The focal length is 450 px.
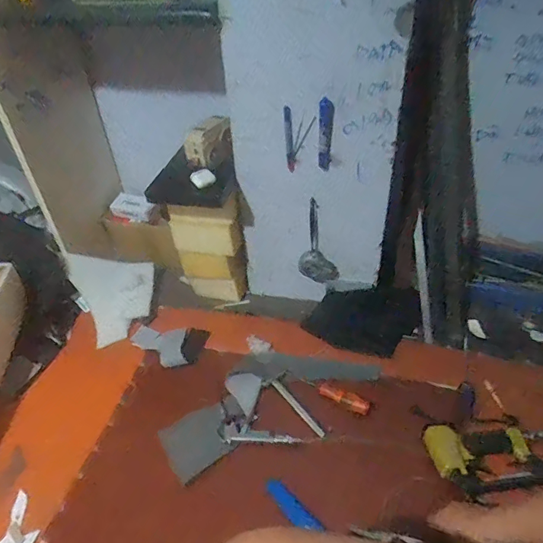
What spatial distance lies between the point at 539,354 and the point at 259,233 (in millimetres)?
698

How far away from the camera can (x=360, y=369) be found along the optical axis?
0.975 m

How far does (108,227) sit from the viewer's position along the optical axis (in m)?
1.233

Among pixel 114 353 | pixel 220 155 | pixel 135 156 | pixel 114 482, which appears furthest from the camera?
pixel 135 156

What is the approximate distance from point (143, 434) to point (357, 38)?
2.622 ft

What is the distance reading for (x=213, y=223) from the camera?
0.985 metres

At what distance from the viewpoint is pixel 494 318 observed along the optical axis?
3.512 ft

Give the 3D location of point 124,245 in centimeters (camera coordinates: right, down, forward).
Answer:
(-40.9, -7.2, 125.1)

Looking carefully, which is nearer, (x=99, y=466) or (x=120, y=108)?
(x=99, y=466)

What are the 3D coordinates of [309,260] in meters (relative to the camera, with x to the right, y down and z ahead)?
(0.088, -0.025, 1.039)

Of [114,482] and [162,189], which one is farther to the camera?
[162,189]

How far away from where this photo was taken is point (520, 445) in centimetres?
80.4

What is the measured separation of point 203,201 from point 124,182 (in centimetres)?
37.6

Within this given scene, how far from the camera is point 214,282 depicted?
3.619 feet

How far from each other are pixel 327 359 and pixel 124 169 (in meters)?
0.761

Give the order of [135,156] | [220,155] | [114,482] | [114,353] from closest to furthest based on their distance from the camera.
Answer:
[114,482] < [220,155] < [114,353] < [135,156]

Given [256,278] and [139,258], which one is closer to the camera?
[256,278]

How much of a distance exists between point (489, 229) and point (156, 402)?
3.187 feet

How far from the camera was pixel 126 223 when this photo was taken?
48.09 inches

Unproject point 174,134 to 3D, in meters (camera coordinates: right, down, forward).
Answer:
(-0.235, -0.331, 1.092)

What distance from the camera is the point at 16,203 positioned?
127.9cm

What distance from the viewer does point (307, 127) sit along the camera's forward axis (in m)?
0.846

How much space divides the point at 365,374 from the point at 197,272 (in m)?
0.458
